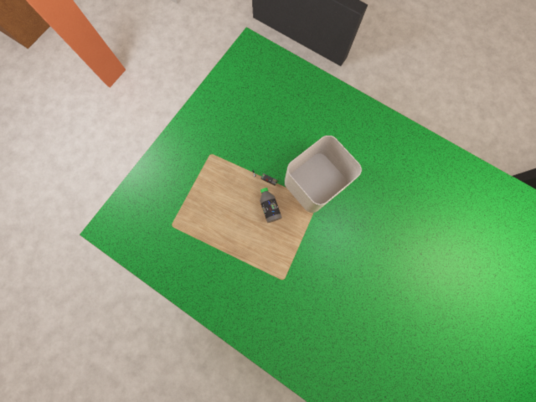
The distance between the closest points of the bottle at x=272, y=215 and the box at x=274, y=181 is 2.9cm.
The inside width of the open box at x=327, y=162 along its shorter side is 18.3cm.
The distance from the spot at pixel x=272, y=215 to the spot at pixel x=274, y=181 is 15.0cm.
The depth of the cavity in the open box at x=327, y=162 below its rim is 16.6cm.
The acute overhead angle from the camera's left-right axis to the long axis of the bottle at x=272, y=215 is 71 deg.
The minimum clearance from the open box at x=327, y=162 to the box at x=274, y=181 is 3.0cm.
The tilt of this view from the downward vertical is 12 deg.
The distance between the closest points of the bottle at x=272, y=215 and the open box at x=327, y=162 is 6.6cm.
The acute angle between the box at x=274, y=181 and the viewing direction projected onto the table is 64 deg.
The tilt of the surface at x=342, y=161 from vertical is 0 deg.
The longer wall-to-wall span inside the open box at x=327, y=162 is 21.2cm.
